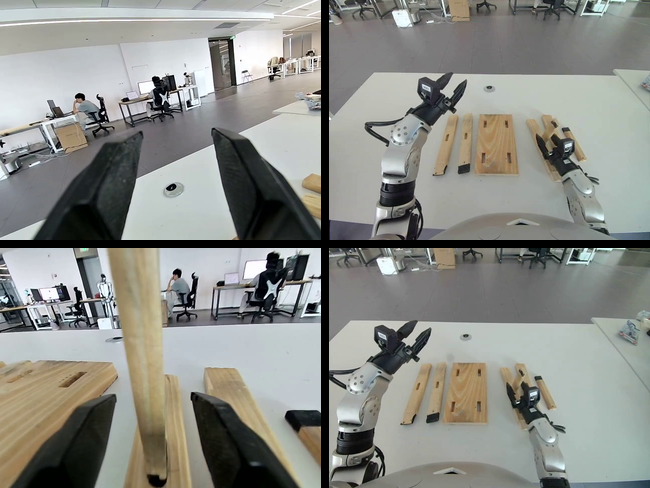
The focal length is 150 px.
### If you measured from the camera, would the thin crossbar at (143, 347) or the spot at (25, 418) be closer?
Going with the thin crossbar at (143, 347).

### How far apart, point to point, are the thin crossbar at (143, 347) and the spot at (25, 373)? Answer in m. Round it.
Just about 0.25 metres.

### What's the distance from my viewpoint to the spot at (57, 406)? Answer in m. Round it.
I'd say 0.15 metres.

